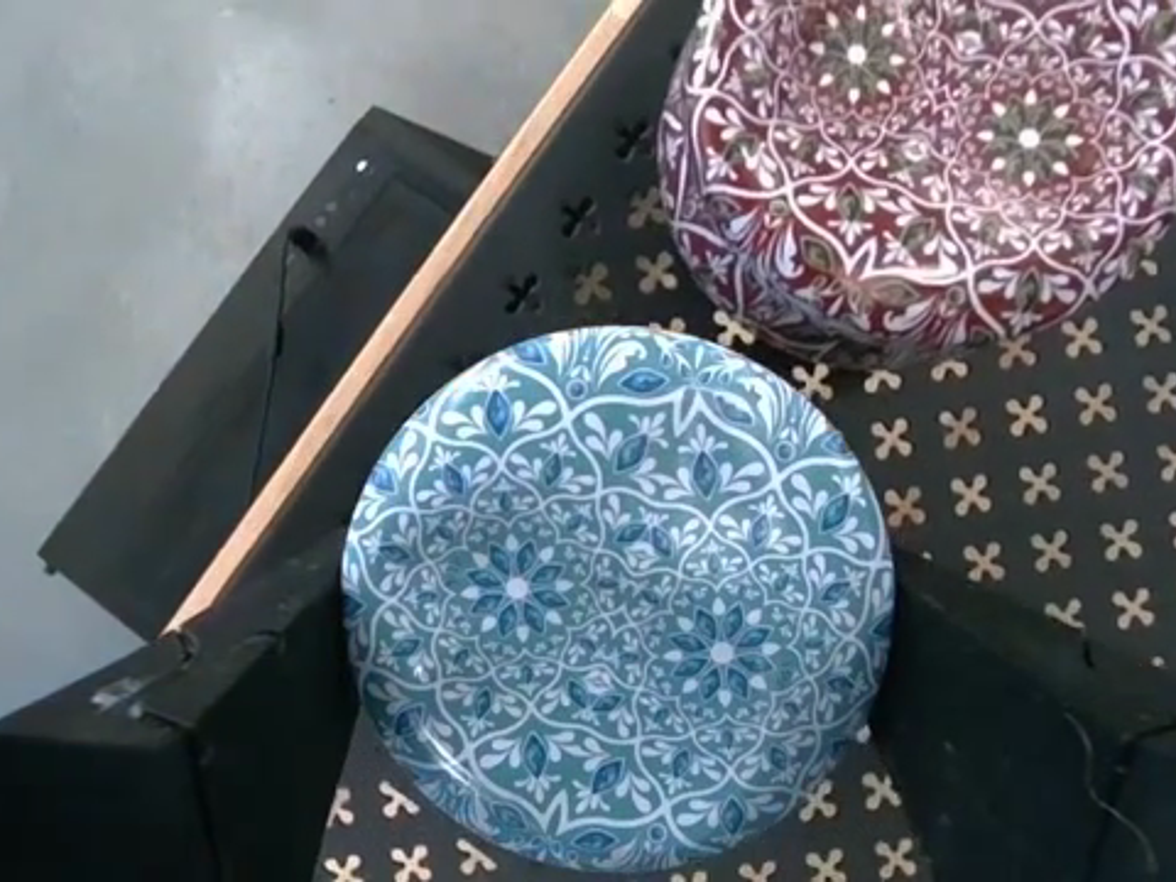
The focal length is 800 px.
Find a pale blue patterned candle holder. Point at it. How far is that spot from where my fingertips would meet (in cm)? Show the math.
Where the fingertips would meet: pixel (611, 588), depth ≈ 11.0 cm
Pale blue patterned candle holder: pixel (616, 564), depth ≈ 8.3 cm
Forward = object depth − fingertip depth = 8.3 − 11.0 = -2.7 cm
Right of the fingertips ≈ -0.2 cm
Down from the fingertips ≈ -0.7 cm
Straight-line distance = √(forward² + right² + down²) = √((-2.7)² + (-0.2)² + (-0.7)²) = 2.8 cm
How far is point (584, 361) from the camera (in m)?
0.083
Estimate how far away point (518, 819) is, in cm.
8.6
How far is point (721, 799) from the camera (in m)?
0.086
